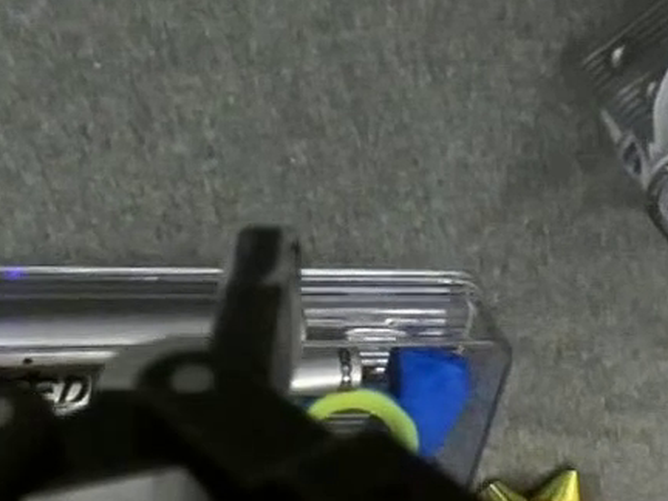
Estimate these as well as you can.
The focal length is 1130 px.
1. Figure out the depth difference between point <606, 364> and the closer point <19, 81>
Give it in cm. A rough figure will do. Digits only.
11
